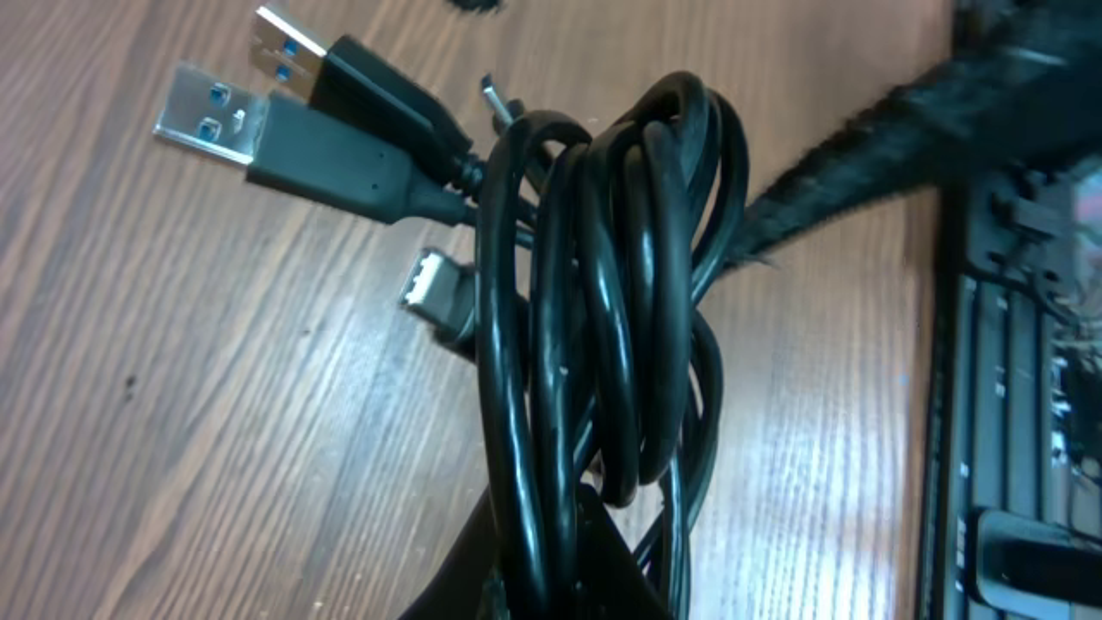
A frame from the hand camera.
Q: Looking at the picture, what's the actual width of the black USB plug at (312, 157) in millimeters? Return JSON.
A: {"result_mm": 14}
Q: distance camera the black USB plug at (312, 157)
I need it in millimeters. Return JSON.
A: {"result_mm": 91}
